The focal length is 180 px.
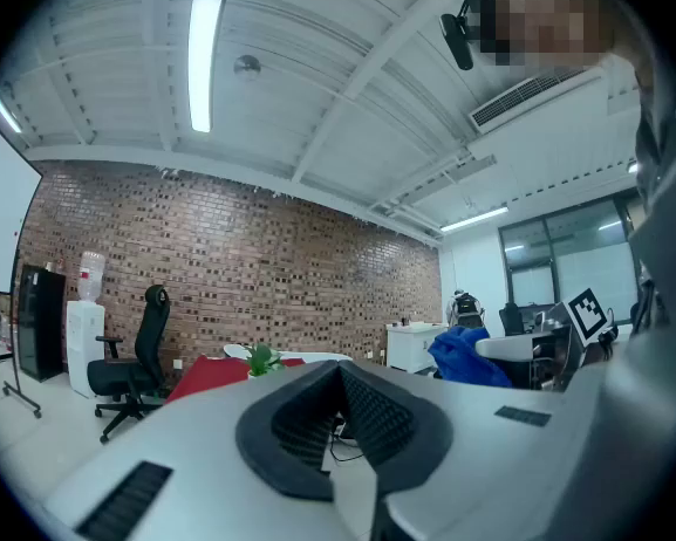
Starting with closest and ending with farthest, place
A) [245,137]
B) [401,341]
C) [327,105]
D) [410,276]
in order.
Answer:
[327,105] → [245,137] → [401,341] → [410,276]

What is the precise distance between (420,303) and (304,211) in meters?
2.916

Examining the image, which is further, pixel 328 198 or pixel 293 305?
pixel 328 198

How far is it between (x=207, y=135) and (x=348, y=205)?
231.2 centimetres

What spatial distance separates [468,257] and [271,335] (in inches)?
170.25

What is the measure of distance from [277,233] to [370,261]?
1563 millimetres

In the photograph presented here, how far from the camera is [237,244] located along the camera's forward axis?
191.5 centimetres

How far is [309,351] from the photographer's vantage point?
2.159 meters

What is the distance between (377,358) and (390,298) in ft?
3.524

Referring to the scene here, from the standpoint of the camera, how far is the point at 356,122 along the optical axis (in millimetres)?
1663

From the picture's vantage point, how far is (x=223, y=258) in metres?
1.812

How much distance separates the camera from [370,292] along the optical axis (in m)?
2.834

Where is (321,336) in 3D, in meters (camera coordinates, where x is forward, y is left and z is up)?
(2.277, 0.220, -0.885)

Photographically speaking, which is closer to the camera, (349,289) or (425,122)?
(425,122)

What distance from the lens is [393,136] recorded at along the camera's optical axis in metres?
1.807

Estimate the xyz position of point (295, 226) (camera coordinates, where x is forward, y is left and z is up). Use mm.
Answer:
(2340, 574, 599)

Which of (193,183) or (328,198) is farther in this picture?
(328,198)

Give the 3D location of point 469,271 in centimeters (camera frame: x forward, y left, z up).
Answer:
(355.5, -303.9, -1.3)

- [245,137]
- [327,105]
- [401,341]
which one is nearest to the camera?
[327,105]

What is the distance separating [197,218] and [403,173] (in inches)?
113.46

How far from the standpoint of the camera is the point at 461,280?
367.6cm

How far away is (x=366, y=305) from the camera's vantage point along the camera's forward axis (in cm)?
274.7

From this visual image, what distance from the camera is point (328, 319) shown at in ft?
7.786
